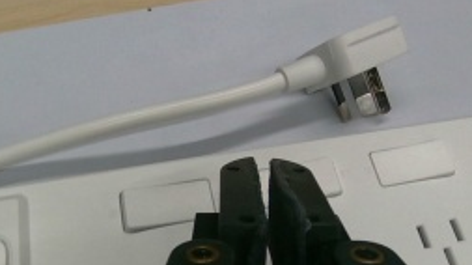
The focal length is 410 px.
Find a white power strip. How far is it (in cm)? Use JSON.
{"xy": [30, 249], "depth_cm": 12.3}
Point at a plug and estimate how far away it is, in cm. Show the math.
Location: (351, 55)
Edge pixels: (335, 37), (365, 113)
Size in the image = √((365 - 335)² + (113 - 37)²) = 82 px
Real size ≈ 3.3 cm
Distance = focal length × real size / size in the image = 410 × 3.3 / 82 = 16.5 cm
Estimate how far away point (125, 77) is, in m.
0.179
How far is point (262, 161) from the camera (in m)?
0.140
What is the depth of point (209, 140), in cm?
17.0
